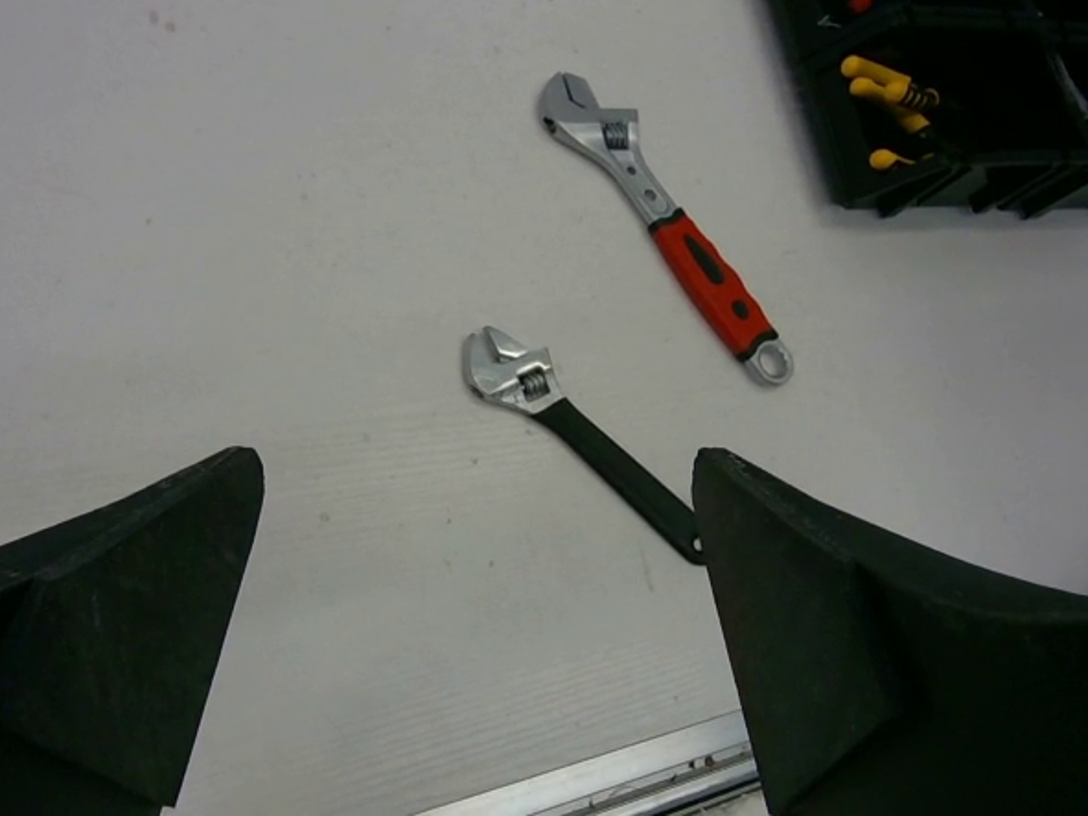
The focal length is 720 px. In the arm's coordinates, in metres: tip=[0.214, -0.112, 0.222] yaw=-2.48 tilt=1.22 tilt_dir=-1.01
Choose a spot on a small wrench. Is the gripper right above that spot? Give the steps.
Small wrench: at (602, 135)
Spot straight below the gripper: (376, 558)
Gap right in the picture ≈ 0.135 m
Gap up in the picture ≈ 0.274 m
Picture right, in the arm's axes = (cos(yaw), sin(yaw)) = (cos(-2.48), sin(-2.48)) = (-0.789, -0.614)
Picture up, in the arm's axes = (-sin(yaw), cos(yaw)) = (0.614, -0.789)
Move = gap right × picture right + gap up × picture up = 0.135 × (-0.789, -0.614) + 0.274 × (0.614, -0.789) = (0.062, -0.299) m
Target = tip + move = (0.214, -0.112) + (0.062, -0.299) = (0.276, -0.411) m
Length of the move = √(0.062² + (-0.299)²) = 0.305 m
Lined up (within 0.02 m)? 0.305 ≥ 0.02, so no
